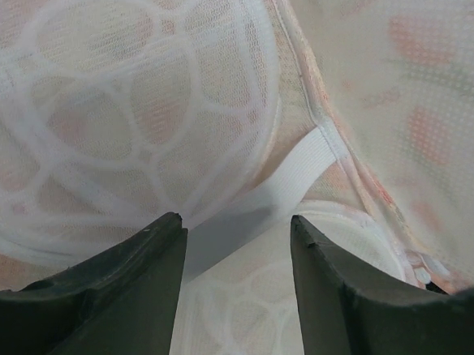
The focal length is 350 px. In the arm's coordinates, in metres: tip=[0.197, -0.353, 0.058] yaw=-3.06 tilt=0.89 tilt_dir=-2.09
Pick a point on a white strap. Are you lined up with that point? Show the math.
White strap: pixel (252, 213)
Going straight down, the gripper lands at: (217, 212)
Error right in the picture ≈ 0.018 m
Error up in the picture ≈ -0.002 m
Picture right, in the arm's axes = (cos(yaw), sin(yaw)) = (cos(-3.06), sin(-3.06)) = (-0.997, -0.082)
Picture up, in the arm's axes = (-sin(yaw), cos(yaw)) = (0.082, -0.997)
Move = error right × picture right + error up × picture up = 0.018 × (-0.997, -0.082) + (-0.002) × (0.082, -0.997) = (-0.018, 0.001) m
New position = tip + move = (0.197, -0.353) + (-0.018, 0.001) = (0.179, -0.352) m
Length of the move = √((-0.018)² + 0.001²) = 0.018 m
Lined up (within 0.02 m)? 0.018 < 0.02, so yes
